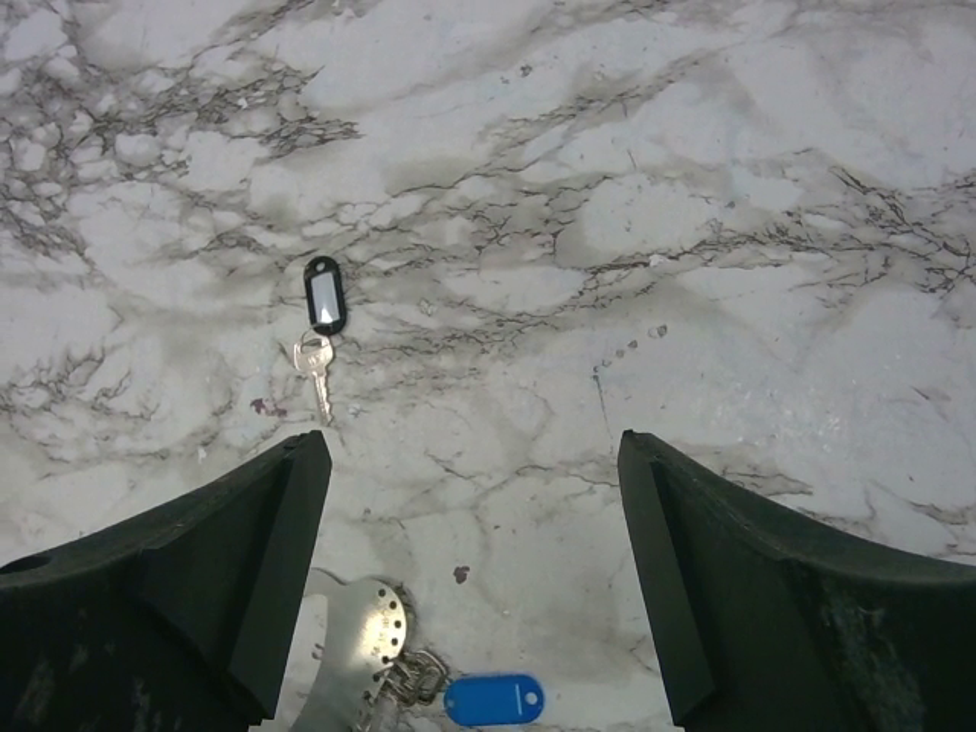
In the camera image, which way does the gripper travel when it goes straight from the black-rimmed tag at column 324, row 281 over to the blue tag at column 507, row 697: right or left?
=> Right
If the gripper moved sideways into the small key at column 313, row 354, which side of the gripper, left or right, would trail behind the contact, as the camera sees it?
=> Right
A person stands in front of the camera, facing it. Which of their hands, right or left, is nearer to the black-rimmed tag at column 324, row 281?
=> Right
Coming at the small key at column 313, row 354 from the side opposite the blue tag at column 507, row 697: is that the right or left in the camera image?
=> Left
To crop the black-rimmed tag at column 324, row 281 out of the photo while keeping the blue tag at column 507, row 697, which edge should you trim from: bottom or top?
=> Top
